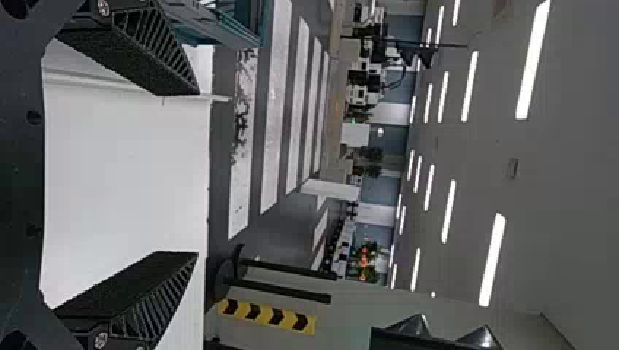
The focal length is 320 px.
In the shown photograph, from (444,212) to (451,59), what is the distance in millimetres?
3886

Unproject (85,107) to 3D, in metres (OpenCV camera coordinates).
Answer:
(-0.249, -0.074, 0.349)

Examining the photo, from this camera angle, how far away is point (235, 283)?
8.099 ft

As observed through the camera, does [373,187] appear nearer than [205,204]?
No

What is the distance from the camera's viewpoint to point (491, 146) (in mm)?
4468

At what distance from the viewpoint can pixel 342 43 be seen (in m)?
6.296

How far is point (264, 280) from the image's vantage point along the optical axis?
302.5 cm

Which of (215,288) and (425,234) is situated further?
(425,234)

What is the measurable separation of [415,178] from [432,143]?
2.387 metres

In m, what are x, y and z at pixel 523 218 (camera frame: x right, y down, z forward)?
(2.242, 0.468, 3.296)

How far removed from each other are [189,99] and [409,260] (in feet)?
33.394

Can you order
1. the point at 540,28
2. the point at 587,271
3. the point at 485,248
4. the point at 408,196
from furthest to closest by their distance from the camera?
the point at 408,196, the point at 485,248, the point at 540,28, the point at 587,271

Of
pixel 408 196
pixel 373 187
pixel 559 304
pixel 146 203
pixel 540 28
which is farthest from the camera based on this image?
pixel 373 187

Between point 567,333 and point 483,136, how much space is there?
311.0 cm

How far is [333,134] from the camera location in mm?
7298

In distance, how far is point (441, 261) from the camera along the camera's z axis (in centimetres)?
624.7

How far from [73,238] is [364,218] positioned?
588.25 inches

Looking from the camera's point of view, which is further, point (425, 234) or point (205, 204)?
point (425, 234)

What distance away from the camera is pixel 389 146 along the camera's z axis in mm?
14256

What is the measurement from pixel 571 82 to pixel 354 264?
869.3 cm

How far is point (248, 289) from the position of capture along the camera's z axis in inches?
106.13

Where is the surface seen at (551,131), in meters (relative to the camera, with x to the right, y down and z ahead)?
(2.293, -0.396, 2.979)

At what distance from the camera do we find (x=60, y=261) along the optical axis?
342 mm
